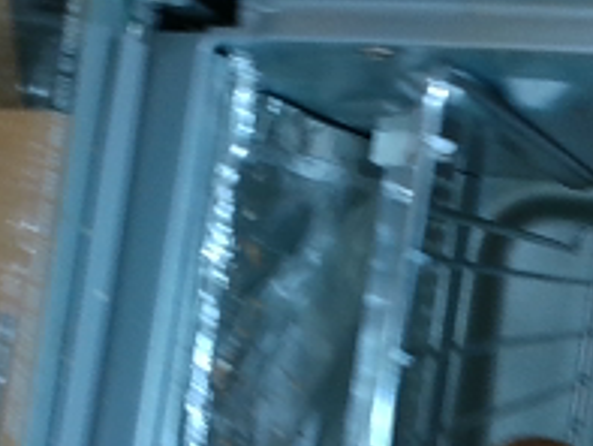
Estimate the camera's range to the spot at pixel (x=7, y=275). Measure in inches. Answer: Around 7.7 inches.
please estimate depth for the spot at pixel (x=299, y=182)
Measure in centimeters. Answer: Around 26.2 centimeters.
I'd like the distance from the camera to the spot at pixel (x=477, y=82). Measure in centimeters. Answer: Around 18.6 centimeters.
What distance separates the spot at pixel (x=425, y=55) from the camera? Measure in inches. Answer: Around 6.8 inches.
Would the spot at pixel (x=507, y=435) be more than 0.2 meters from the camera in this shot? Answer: Yes.
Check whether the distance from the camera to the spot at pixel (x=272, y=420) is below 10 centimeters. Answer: No.
